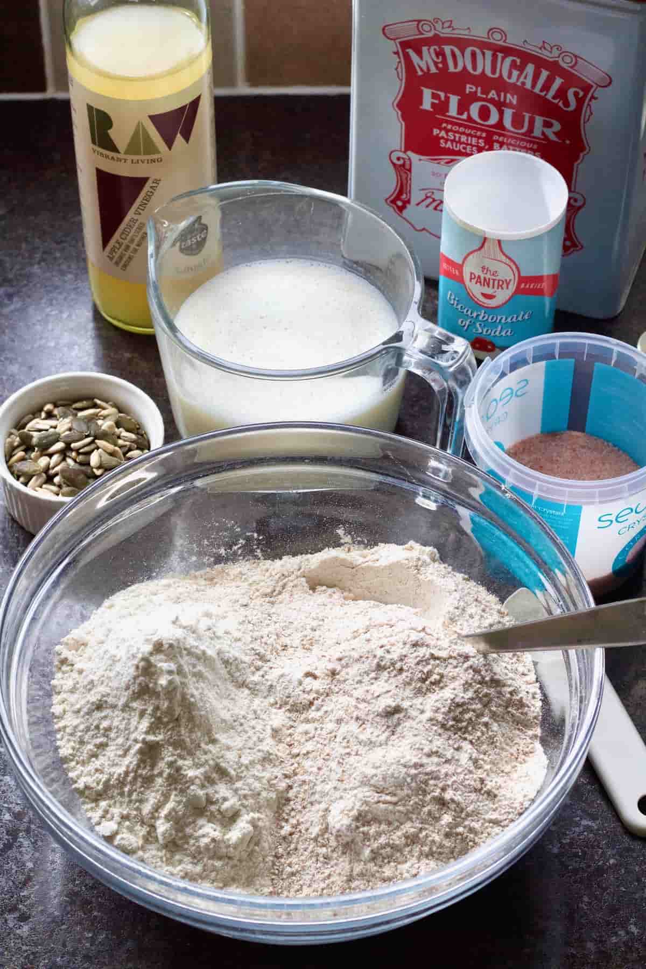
[request] how wide the glass measuring jug is?
A) 45 mm
B) 113 mm
C) 72 mm
D) 179 mm
[reply] D)
[request] distance from camera to the white plastic lid?
A) 133 mm
B) 262 mm
C) 1020 mm
D) 517 mm
[reply] C)
[request] Work out how long the white plastic lid is.
A) 64 mm
B) 102 mm
C) 41 mm
[reply] A)
[request] How far is the glass measuring jug from me, looking through this camera?
A) 233 mm
B) 634 mm
C) 384 mm
D) 1045 mm
[reply] D)
